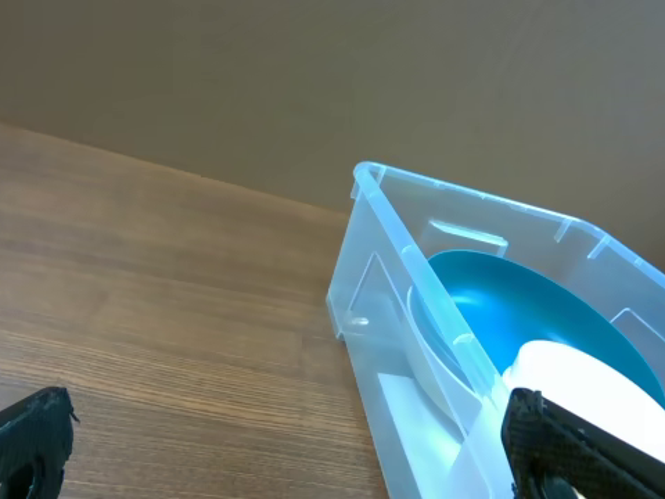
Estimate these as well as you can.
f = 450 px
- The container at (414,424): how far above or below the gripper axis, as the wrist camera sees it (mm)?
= down by 193
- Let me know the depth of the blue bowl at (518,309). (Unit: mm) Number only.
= 437
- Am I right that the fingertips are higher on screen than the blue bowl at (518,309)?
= No.
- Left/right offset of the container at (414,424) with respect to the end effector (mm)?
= right by 94
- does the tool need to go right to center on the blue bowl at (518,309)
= Yes.
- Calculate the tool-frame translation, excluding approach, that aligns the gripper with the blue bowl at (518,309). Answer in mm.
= right by 223, then down by 172
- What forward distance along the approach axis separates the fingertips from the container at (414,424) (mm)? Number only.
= 174
